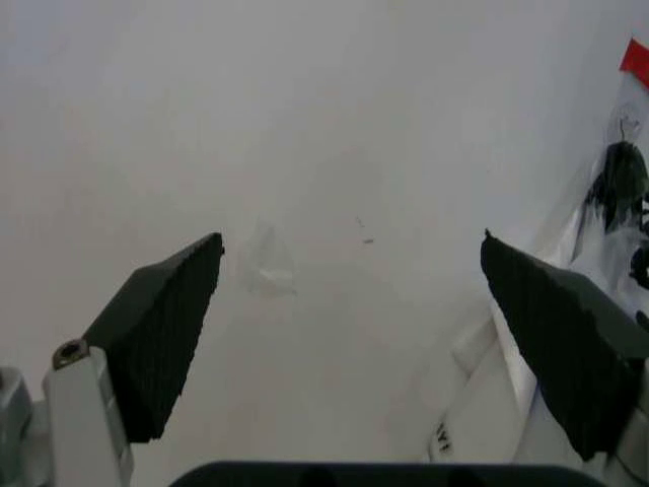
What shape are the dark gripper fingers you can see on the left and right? They are wedge-shaped, narrowing toward their tips.
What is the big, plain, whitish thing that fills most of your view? It is a flat surface, likely a tabletop.
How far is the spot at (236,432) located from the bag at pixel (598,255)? 17.8 in.
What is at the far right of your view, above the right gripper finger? A clear plastic bag with dark items inside
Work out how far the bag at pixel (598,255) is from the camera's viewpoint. 13.1 in.
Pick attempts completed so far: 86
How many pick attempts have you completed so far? 86 pick attempts
